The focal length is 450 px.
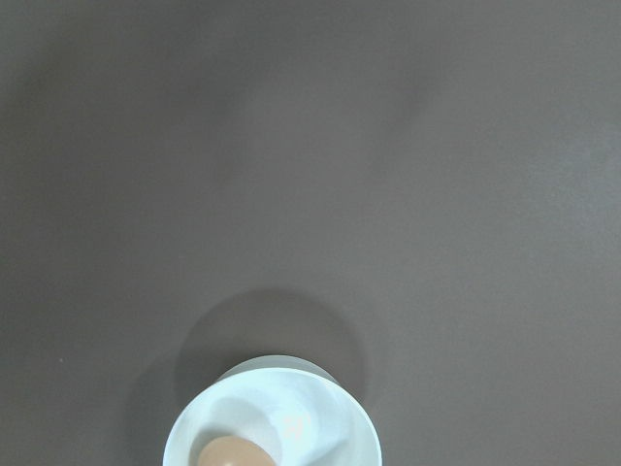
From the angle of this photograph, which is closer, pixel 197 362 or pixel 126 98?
pixel 126 98

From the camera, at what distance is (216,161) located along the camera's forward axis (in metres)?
0.27

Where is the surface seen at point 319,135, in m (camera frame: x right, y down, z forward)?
(0.005, -0.060, 0.268)

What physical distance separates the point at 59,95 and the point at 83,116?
0.057ft

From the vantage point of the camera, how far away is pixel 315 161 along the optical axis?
0.27m

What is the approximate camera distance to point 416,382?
29.3 cm

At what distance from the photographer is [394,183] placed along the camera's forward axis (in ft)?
0.90

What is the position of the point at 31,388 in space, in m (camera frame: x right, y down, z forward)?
(-0.173, 0.095, 0.278)

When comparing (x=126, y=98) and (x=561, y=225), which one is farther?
(x=561, y=225)

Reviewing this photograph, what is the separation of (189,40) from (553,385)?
1.033 feet

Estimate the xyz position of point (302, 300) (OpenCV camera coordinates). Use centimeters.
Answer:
(-0.5, 4.0, 28.1)

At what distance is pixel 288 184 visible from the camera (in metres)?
0.27

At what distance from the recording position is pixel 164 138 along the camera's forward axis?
0.864ft

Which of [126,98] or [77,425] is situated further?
[77,425]

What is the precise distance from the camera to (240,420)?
28.6cm

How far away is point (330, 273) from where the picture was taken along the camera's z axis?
28.0 centimetres

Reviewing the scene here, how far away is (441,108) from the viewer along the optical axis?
27.1 centimetres

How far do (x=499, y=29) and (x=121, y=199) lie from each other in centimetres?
24.5

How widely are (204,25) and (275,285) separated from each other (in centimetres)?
15.7

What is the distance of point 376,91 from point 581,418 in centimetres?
25.6

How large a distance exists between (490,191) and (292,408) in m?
0.18
